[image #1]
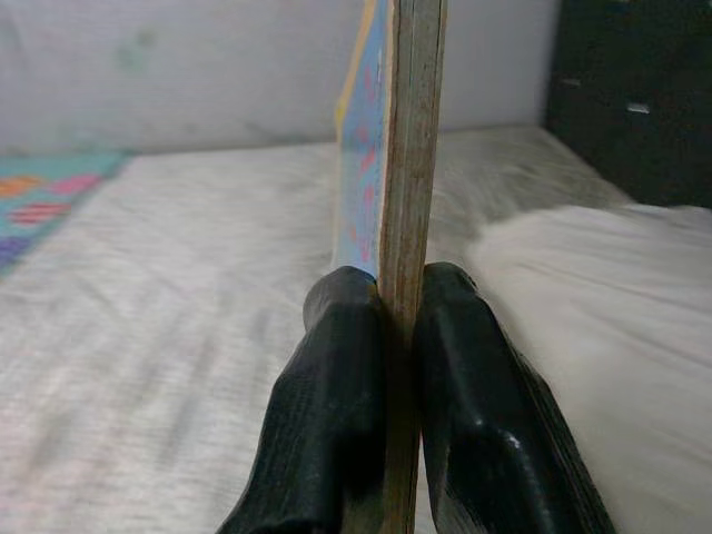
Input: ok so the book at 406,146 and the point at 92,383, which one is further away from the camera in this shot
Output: point at 92,383
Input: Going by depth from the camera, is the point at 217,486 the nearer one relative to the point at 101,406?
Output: yes
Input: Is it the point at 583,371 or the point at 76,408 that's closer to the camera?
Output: point at 583,371
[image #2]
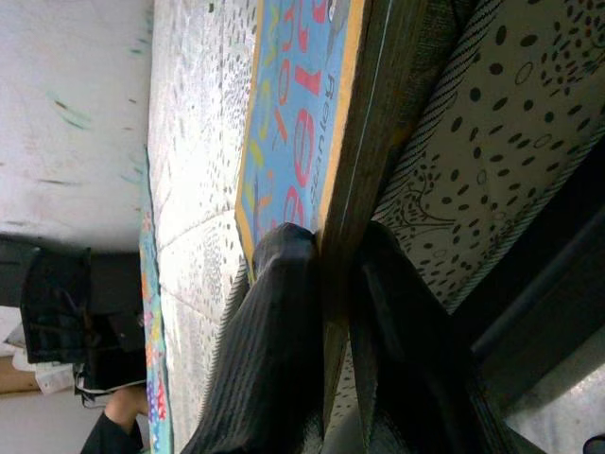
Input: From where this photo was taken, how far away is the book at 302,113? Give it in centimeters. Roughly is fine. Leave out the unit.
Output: 13
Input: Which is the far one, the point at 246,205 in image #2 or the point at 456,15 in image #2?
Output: point at 246,205 in image #2
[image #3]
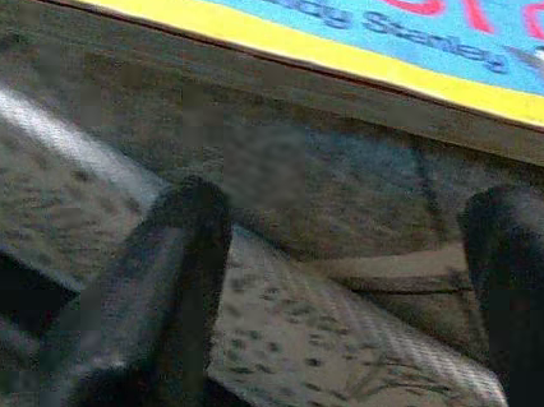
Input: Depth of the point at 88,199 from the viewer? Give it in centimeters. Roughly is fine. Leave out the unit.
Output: 18
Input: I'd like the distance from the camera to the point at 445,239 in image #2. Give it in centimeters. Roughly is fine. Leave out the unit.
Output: 29
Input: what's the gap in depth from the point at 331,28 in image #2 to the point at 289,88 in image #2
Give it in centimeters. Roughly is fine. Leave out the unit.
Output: 4
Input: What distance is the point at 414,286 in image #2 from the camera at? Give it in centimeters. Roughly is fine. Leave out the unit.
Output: 7
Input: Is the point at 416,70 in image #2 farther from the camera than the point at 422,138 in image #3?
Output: yes
